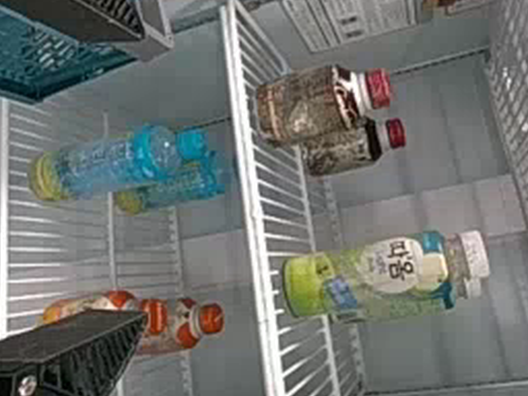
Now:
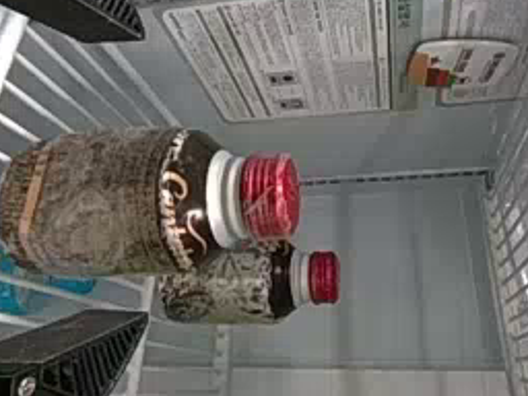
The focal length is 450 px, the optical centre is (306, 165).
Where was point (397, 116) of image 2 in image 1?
[420, 27]
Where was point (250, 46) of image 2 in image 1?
[331, 7]
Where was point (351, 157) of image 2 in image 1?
[392, 59]
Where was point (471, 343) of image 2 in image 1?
[488, 162]
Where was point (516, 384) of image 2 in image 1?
[518, 179]
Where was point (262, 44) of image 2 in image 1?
[339, 4]
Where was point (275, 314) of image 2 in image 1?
[373, 158]
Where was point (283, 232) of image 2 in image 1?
[389, 103]
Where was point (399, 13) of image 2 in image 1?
out of view
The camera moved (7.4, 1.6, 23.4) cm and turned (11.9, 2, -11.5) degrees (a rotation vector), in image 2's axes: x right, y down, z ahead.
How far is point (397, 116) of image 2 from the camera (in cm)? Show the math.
Match in image 1: (420, 27)
Lens distortion: small
With the camera's turn undone = (420, 27) rotated by (-11.9, -2, 11.5) degrees = (415, 147)
Parallax in y = 147 - 116 = 31 px
Pixels from centre = 147 - 165 = -18 px
Depth = (focal length × move down - pixels from centre × move ahead) / parallax = (450 × 1.6 - (-18) × 23.4) / 31 = (720 - (-421.2)) / 31 = 1141.2 / 31 = 36.8 cm
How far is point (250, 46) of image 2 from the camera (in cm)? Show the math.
Match in image 1: (331, 7)
Lens distortion: small
With the camera's turn undone = (331, 7) rotated by (-11.9, -2, 11.5) degrees = (335, 112)
Parallax in x = 335 - 250 = 85 px
Pixels from centre = 335 - 306 = 29 px
Depth = (focal length × move right - pixels from centre × move ahead) / parallax = (450 × 7.4 - 29 × 23.4) / 85 = (3330 - 678.6) / 85 = 2651.4 / 85 = 31.2 cm
